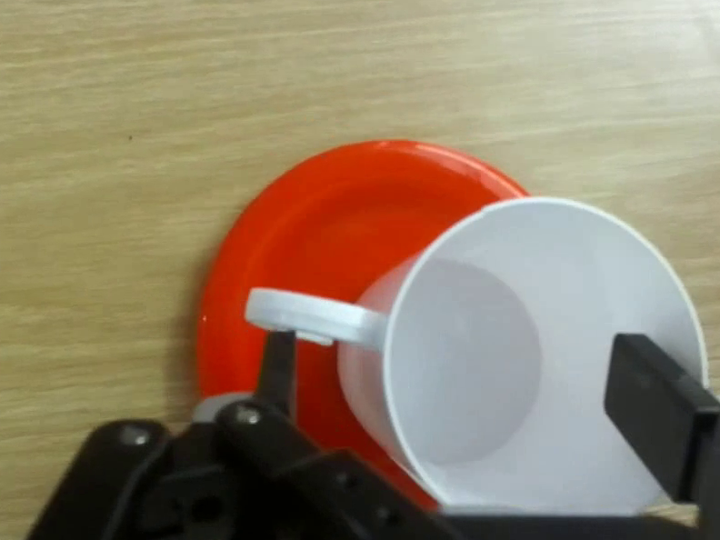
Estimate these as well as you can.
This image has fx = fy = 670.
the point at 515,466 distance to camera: 0.207 m
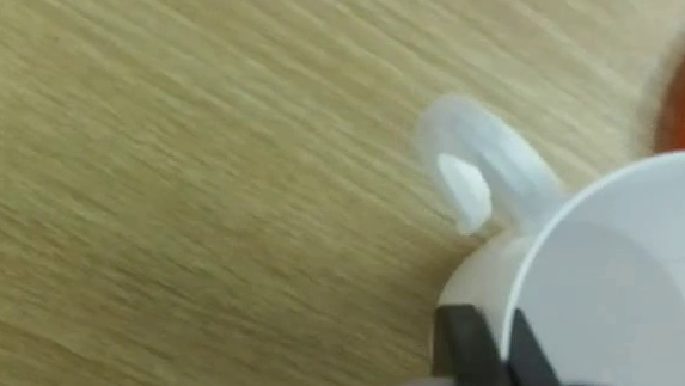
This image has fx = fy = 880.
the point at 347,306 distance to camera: 0.223 m
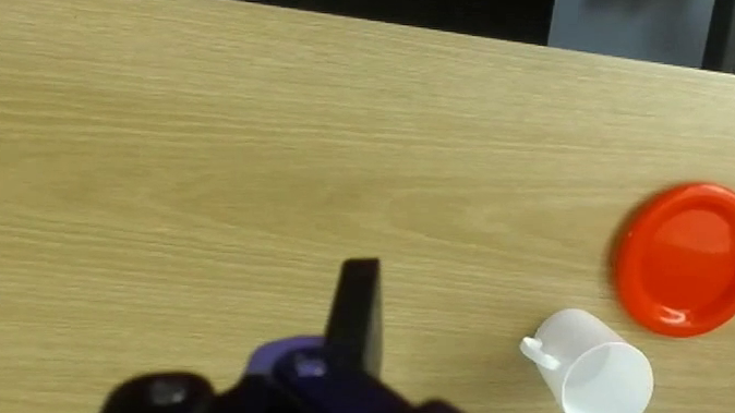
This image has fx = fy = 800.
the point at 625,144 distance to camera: 0.628 m
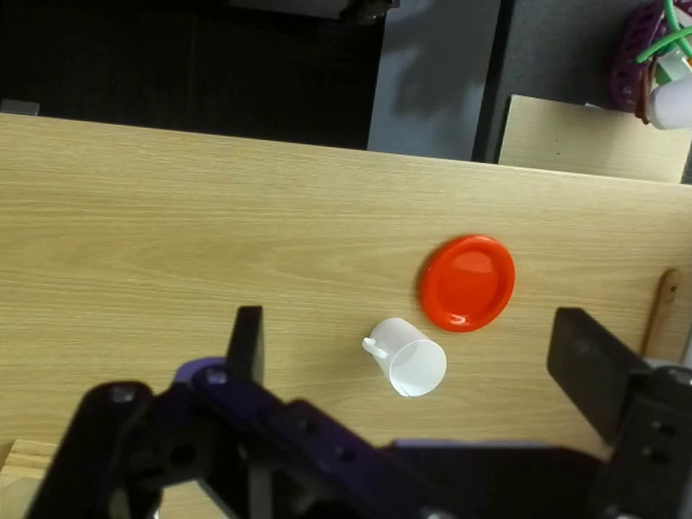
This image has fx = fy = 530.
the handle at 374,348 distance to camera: 0.643 m
